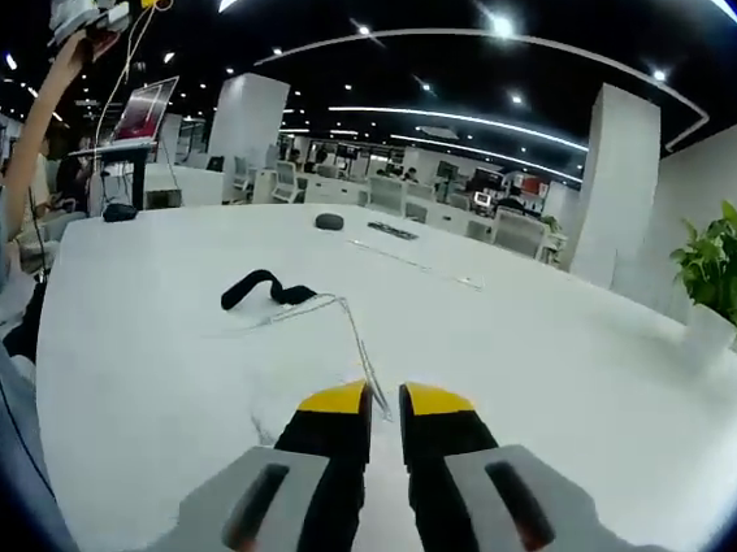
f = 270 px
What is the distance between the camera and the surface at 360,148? 4.854 m.
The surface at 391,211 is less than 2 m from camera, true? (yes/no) No.
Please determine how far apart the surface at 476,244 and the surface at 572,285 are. 0.386 m.
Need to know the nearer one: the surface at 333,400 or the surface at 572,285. The surface at 333,400.
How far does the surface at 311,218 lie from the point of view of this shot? 0.774 m.
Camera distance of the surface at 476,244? 0.949 m.
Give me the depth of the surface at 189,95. 3.934 m.
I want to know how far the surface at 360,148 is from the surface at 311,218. 4.664 m.
